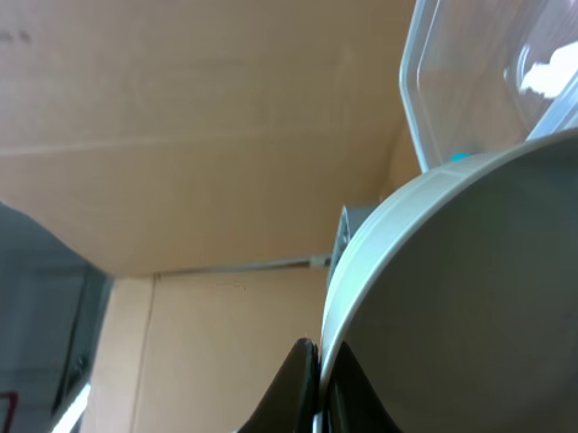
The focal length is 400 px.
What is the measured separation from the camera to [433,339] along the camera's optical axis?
130 mm

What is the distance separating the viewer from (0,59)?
535 mm

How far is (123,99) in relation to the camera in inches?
23.87

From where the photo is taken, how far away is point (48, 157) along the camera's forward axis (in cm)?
70.9

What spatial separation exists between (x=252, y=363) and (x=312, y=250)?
341 millimetres

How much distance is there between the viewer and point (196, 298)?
112.8cm

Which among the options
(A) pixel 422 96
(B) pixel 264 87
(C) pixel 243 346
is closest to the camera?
(A) pixel 422 96

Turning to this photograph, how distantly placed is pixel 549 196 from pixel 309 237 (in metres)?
0.934

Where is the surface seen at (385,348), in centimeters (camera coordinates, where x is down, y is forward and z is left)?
(4.2, 12.5, -3.1)

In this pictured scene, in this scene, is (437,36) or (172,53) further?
(172,53)

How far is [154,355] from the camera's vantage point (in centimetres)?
106.0

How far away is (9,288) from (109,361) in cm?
242.7

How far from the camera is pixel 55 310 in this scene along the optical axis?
3.290 meters

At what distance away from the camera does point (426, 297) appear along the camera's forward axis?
0.408 feet

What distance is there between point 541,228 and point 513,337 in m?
0.041

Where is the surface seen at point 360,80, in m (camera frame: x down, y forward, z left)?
(-0.208, 0.601, -0.110)

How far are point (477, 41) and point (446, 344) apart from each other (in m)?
0.289

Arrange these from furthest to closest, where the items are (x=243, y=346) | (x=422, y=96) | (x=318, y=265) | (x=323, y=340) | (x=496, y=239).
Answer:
(x=318, y=265), (x=243, y=346), (x=422, y=96), (x=496, y=239), (x=323, y=340)

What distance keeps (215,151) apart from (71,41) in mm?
270

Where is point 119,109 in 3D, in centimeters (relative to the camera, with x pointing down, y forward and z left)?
(-16.2, 62.3, 25.5)

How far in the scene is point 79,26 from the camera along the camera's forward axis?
501 millimetres

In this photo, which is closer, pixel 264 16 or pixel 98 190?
pixel 264 16

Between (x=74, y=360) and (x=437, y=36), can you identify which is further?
(x=74, y=360)
